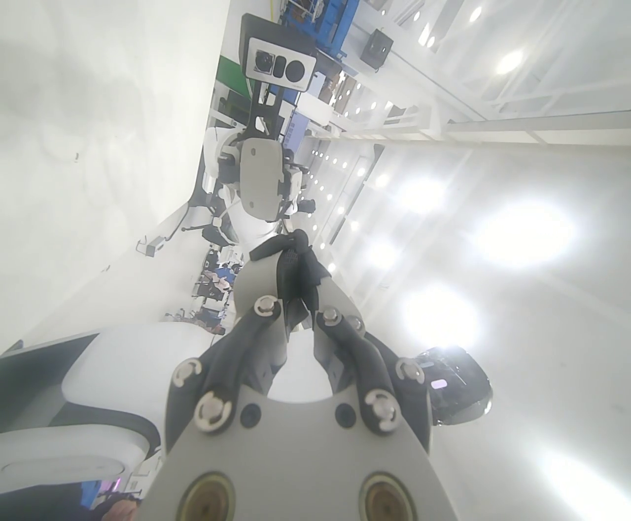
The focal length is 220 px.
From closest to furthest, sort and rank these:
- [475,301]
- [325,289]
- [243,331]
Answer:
[243,331] < [325,289] < [475,301]

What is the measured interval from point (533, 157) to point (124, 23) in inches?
195.86

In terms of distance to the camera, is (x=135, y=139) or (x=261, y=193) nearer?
(x=261, y=193)

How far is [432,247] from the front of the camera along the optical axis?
4.286 meters

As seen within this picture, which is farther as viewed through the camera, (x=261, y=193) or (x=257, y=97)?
(x=257, y=97)

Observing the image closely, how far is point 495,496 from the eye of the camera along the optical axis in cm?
286.6

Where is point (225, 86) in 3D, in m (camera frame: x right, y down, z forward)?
(-0.699, -1.537, 1.962)

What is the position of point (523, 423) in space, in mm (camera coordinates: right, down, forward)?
(2786, 2080, 2791)

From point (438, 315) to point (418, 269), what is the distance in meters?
0.934

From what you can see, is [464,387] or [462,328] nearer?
[464,387]

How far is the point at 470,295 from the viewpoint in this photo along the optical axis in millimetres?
3635

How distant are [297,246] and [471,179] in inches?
199.11

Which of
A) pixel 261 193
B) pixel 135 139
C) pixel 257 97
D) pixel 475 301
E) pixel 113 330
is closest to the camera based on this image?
pixel 261 193

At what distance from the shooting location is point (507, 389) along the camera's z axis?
301.0cm

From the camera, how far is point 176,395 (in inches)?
2.58

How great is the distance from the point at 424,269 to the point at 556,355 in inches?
80.43

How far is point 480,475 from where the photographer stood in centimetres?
304.3

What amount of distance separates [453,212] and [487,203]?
51.2 cm

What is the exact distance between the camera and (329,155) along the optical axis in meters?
6.900

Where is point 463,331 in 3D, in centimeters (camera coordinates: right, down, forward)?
(263.0, 119.3, 362.9)

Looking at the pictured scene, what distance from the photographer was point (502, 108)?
3.850 m

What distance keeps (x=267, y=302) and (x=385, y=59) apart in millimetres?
5504

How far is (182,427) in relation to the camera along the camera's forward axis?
0.199 feet
